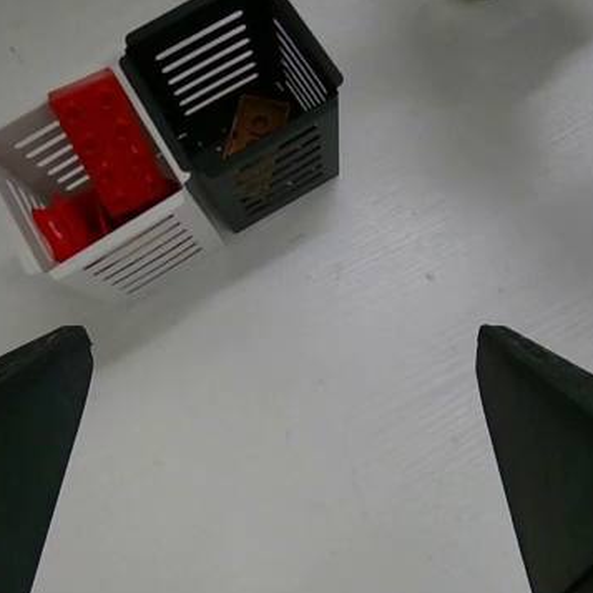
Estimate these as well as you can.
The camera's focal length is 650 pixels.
From the hand's current position, the white bin at x=30, y=160 is to the left.
Depth-wise, along the approach, the white bin at x=30, y=160 lies in front of the fingers by 6.9in.
The black slatted bin at x=235, y=44 is located 9.8in from the end effector's fingertips.
